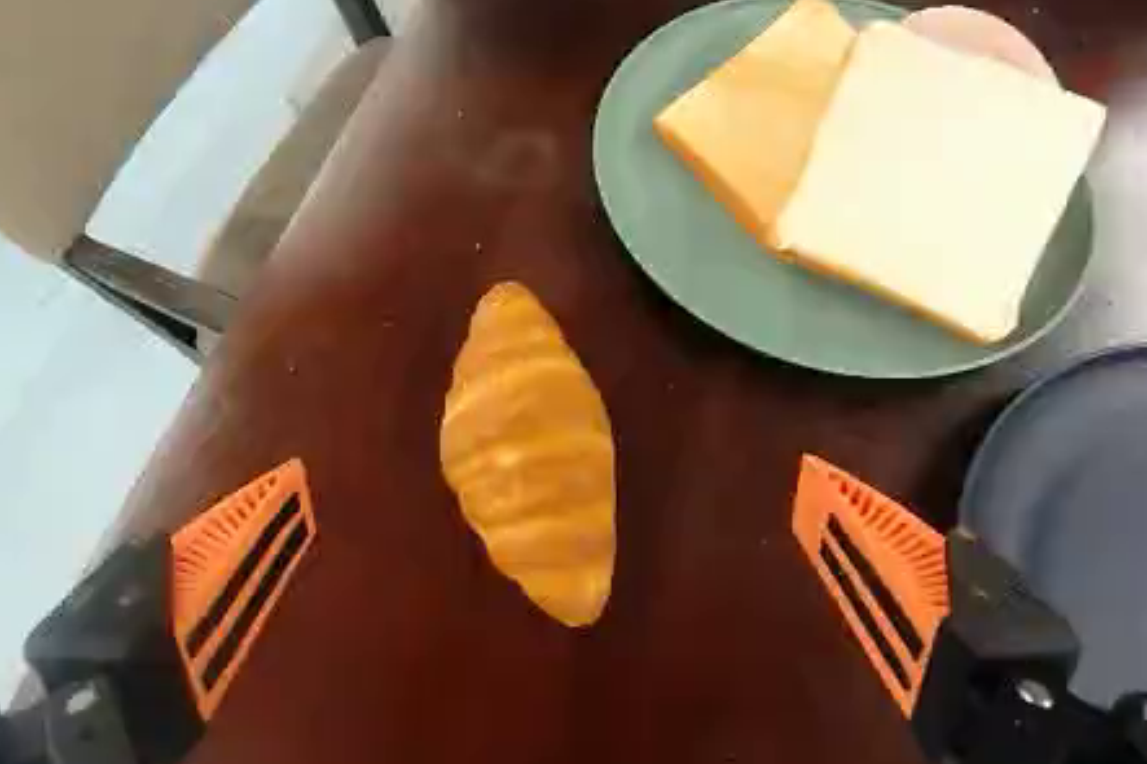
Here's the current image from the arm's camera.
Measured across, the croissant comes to seven centimetres.
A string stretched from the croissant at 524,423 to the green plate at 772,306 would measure fourteen centimetres.
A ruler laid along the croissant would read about thirteen centimetres.
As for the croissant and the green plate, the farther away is the green plate.
